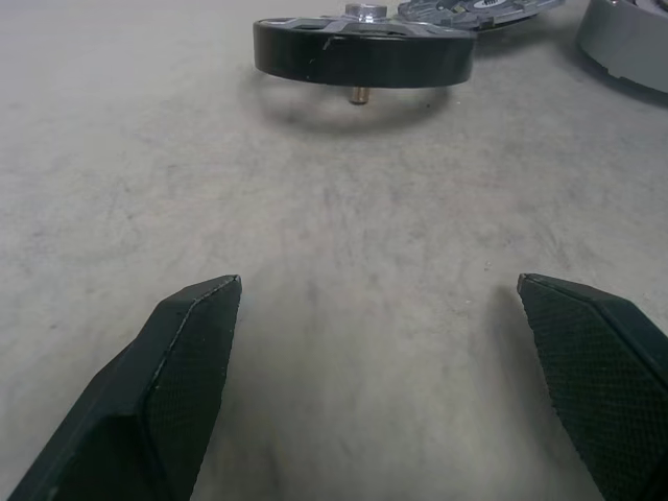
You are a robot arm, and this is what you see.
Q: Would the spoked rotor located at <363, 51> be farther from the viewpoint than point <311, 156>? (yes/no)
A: No.
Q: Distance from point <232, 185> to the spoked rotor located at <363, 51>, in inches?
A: 2.1 in.
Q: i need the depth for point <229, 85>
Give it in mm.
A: 162 mm.
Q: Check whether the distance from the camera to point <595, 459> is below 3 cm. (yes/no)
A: No.
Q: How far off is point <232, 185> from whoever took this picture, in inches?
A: 4.8 in.
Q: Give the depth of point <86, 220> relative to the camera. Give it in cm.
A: 11.2 cm.
